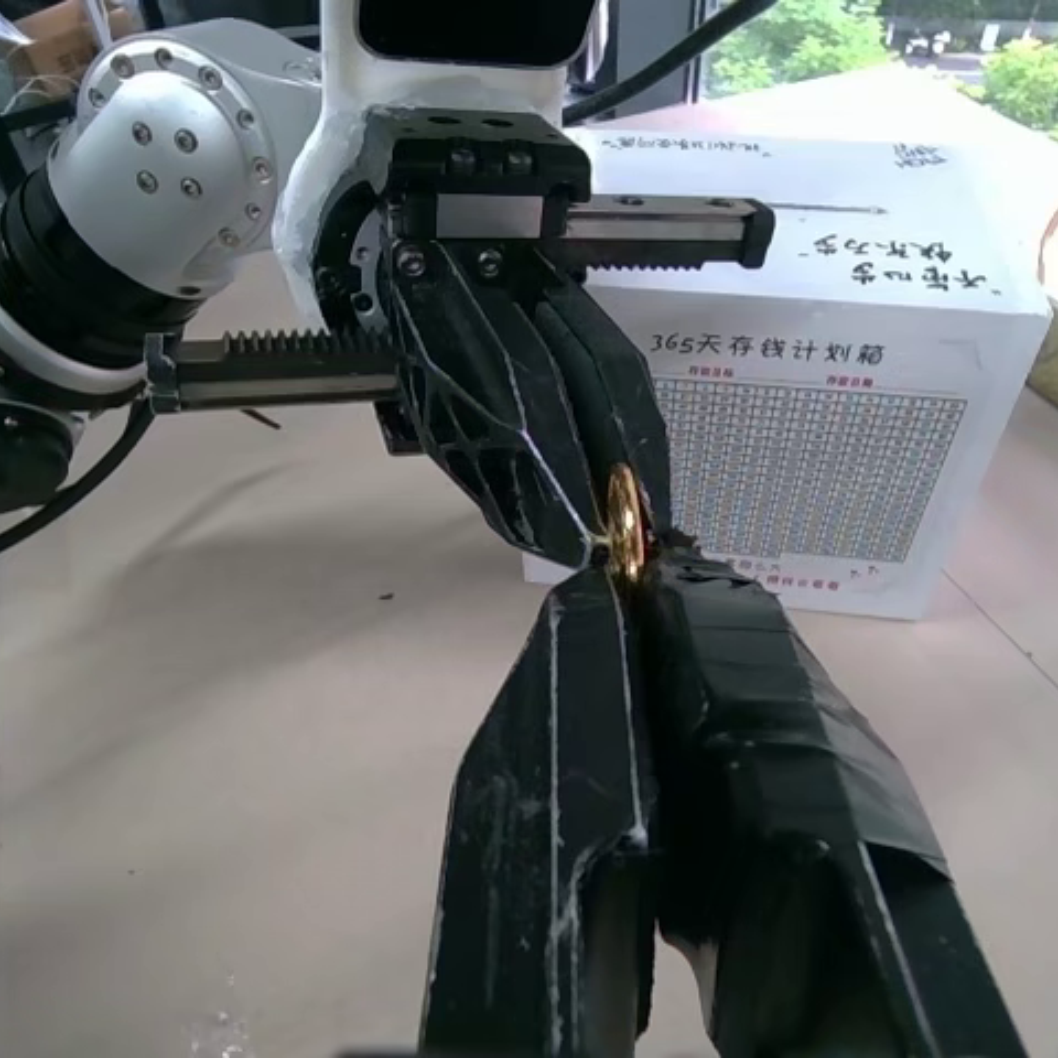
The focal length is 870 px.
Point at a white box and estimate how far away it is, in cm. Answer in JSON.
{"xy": [838, 384], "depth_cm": 33.0}
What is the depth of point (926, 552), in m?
0.37
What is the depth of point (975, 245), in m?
0.33
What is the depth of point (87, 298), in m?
0.25
